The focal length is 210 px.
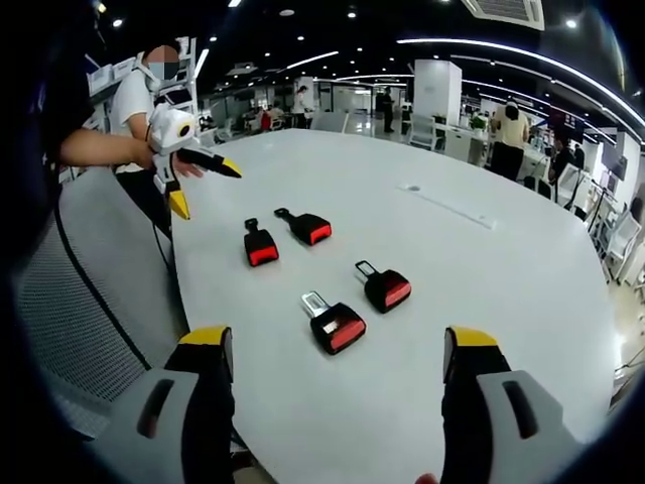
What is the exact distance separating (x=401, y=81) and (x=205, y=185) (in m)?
6.70

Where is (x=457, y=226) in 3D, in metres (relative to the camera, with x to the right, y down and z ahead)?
(0.300, -0.034, 0.436)

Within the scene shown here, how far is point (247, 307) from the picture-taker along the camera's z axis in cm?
27.2

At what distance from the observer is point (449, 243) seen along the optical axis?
0.38m

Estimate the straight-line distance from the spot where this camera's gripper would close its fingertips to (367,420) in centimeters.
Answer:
12.3

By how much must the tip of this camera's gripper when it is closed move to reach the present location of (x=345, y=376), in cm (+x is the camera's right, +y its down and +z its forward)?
(1.3, 8.3, 7.0)

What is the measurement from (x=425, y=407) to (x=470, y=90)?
697.3 cm

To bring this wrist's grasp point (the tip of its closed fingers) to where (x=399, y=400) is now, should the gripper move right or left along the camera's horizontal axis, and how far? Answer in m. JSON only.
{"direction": "right", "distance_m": 0.069}

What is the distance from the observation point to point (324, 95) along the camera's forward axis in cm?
538.1

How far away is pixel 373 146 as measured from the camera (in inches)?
41.64

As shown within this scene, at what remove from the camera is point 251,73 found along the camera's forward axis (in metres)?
4.80

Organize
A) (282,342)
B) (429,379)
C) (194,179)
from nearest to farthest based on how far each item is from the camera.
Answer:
(429,379) → (282,342) → (194,179)

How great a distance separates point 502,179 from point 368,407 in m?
1.19

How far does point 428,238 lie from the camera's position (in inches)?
15.64

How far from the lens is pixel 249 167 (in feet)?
2.62

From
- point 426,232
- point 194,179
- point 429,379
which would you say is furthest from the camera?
point 194,179

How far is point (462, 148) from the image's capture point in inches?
113.92

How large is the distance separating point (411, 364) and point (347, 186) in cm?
49.2

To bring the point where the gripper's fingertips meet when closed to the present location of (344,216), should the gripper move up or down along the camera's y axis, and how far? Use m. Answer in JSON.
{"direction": "up", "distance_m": 0.115}

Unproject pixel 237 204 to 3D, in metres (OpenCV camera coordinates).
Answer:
(-0.244, -0.098, 0.529)

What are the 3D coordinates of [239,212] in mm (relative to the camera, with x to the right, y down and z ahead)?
(-220, -71, 491)

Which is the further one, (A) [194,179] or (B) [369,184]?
(A) [194,179]

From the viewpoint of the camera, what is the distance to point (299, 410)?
0.16 metres

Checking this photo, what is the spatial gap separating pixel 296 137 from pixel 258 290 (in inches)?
50.76

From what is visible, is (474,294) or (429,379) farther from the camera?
(474,294)

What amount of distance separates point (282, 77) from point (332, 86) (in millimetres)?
1648

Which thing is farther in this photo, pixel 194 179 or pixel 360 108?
pixel 360 108
